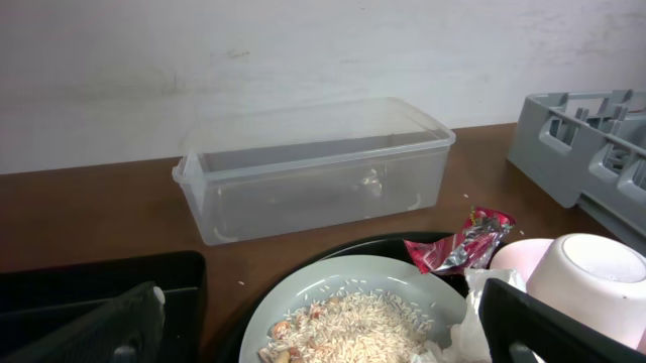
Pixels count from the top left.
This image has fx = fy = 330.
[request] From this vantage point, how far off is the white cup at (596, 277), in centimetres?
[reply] Roughly 20.0 centimetres
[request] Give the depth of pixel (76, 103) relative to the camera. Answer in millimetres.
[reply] Roughly 530 millimetres
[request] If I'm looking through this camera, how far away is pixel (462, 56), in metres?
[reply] Roughly 0.592 metres
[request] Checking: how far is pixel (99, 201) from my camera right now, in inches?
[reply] Roughly 18.8 inches
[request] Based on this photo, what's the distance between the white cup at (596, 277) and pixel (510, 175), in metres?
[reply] Roughly 0.318 metres
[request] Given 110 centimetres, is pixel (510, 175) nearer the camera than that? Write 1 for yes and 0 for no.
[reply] 1
